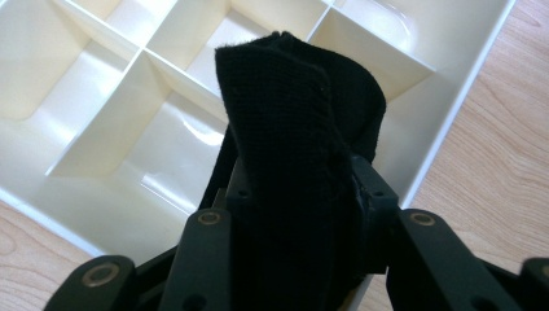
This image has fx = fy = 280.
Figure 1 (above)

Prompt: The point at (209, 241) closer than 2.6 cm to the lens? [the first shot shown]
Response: No.

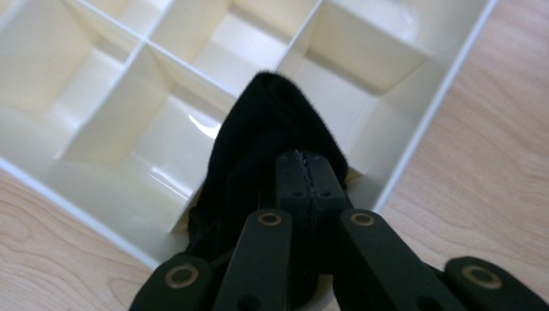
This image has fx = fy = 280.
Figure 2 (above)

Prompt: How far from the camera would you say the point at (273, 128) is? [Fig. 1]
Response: 6.0 cm.

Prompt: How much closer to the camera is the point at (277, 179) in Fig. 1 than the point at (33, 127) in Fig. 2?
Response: 9.0 cm.

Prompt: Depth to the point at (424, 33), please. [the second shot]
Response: 17.3 cm.

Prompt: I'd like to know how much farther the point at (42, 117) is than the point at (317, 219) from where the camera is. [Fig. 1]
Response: 9.1 cm.

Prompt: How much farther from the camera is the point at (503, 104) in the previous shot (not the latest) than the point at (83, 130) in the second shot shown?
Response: 6.1 cm.

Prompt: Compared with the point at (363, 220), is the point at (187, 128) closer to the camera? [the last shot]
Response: No.

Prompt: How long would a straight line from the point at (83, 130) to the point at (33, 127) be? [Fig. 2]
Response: 6.1 cm.

